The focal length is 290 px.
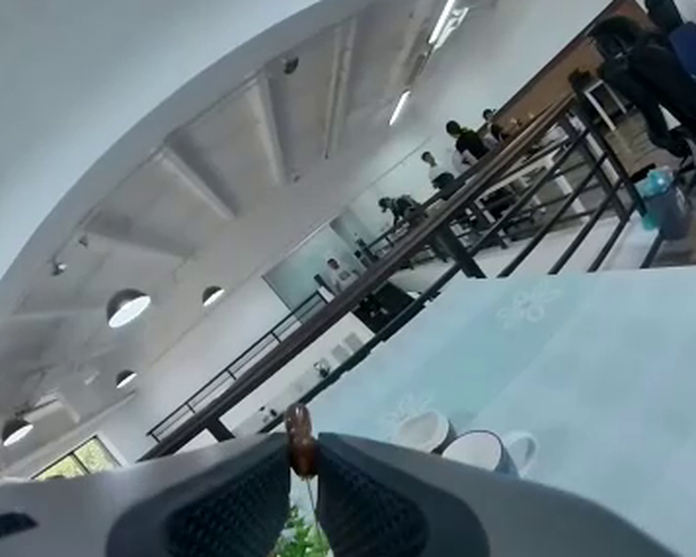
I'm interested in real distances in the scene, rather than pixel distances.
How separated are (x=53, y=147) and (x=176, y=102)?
708 mm

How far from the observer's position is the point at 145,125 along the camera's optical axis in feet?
3.533

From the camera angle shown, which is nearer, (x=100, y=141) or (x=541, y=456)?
(x=541, y=456)

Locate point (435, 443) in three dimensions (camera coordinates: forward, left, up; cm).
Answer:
(38.4, -12.9, -23.1)

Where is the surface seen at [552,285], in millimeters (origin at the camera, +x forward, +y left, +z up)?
(617, -465, -13)

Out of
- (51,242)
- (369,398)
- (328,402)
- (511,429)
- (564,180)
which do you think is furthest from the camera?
(564,180)

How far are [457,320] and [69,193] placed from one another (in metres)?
1.687

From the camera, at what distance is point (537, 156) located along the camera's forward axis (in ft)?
7.087

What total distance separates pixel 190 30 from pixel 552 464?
198.2 cm

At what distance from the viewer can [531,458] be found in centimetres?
28.8

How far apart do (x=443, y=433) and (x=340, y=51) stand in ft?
15.606

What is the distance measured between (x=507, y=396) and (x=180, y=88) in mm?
1602

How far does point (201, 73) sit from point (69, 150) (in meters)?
0.763

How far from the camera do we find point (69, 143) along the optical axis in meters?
0.991

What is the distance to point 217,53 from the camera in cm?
110.9

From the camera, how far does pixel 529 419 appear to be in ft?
1.228

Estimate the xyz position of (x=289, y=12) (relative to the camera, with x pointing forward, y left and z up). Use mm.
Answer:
(1168, 244, 1340)

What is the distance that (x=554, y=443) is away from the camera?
1.027ft

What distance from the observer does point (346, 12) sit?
1.390 metres

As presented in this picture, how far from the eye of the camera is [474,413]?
1.516 ft

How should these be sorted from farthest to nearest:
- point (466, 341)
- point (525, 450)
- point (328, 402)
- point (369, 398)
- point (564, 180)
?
1. point (564, 180)
2. point (328, 402)
3. point (369, 398)
4. point (466, 341)
5. point (525, 450)

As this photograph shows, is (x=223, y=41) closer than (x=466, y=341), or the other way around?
(x=466, y=341)
